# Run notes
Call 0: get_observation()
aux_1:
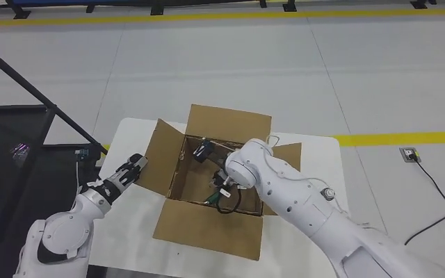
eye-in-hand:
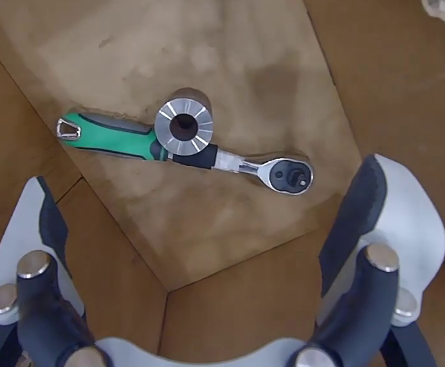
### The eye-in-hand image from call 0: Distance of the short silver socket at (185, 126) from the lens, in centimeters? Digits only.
22.2

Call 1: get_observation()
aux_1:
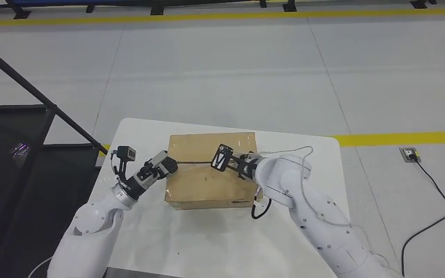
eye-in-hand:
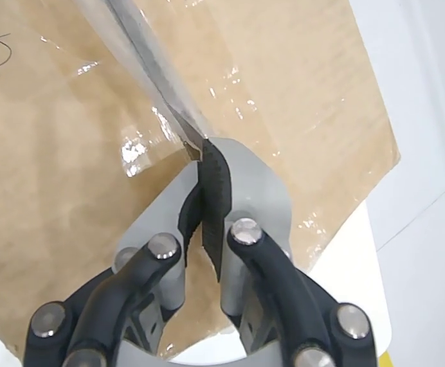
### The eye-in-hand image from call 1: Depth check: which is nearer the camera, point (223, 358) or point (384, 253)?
point (223, 358)

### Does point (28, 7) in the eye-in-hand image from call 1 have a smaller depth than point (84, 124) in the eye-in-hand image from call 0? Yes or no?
yes

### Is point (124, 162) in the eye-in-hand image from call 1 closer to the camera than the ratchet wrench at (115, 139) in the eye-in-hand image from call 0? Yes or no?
yes

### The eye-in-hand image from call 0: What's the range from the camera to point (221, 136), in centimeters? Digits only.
25.2

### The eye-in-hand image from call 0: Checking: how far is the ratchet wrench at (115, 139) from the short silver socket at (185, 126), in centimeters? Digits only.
5.5

